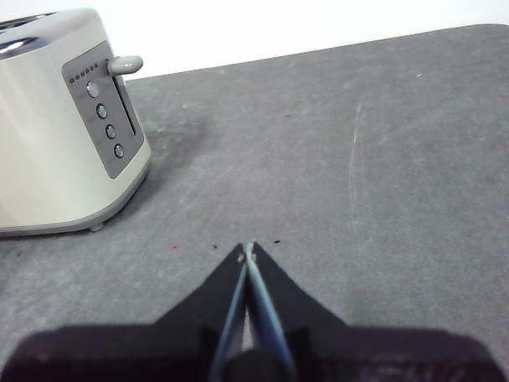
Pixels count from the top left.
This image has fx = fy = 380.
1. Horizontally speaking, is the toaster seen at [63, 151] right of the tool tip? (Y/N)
N
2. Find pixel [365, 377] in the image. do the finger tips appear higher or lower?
The finger tips are higher in the image.
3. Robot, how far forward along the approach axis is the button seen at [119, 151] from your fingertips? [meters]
Close to 0.25 meters.
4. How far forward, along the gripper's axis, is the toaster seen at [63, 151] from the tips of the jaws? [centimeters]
About 20 centimeters, forward only.
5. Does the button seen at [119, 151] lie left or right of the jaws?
It's left for the button seen at [119, 151].
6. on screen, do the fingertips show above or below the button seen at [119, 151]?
The fingertips appear below the button seen at [119, 151] in the picture.
